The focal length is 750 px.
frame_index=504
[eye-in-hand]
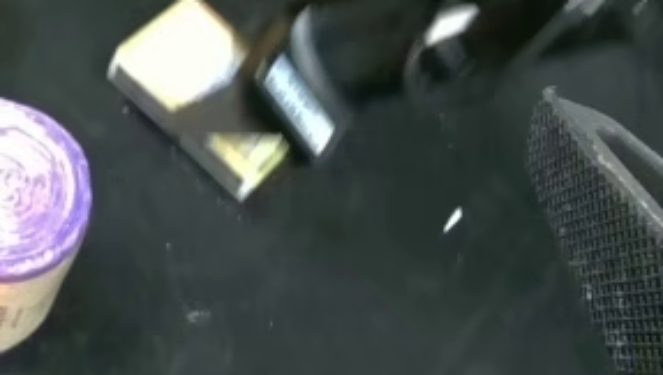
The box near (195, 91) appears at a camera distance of 37.6 centimeters.
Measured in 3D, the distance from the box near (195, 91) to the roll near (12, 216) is 16.7 centimeters.
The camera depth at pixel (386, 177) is 45.5 centimeters.
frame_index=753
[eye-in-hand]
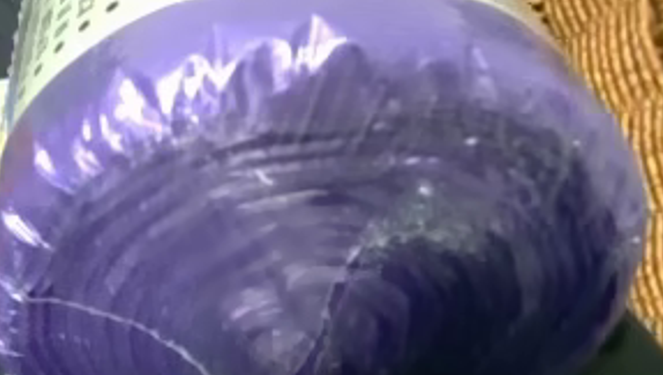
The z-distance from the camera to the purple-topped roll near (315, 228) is 5.9 centimeters.
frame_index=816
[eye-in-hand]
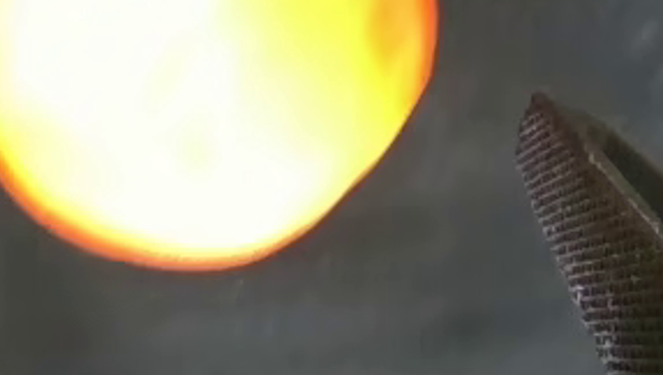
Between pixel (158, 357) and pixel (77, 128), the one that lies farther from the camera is pixel (158, 357).
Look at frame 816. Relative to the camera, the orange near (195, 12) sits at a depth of 8.1 centimeters.
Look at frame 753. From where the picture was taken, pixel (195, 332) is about 6.1 centimeters away.
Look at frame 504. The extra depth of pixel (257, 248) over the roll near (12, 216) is 16.9 centimeters.
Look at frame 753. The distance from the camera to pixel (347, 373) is 6.6 centimeters.
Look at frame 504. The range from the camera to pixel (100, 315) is 33.4 centimeters.
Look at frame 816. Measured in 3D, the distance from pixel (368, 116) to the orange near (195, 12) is 2.8 centimeters.
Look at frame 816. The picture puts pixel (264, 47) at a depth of 8.5 centimeters.
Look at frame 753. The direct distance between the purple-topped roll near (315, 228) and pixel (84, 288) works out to 2.0 centimeters.
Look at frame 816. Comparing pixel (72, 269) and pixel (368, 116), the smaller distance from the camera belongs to pixel (368, 116).
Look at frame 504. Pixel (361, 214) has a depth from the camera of 43.4 centimeters.
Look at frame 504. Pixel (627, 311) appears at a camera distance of 10.4 centimeters.
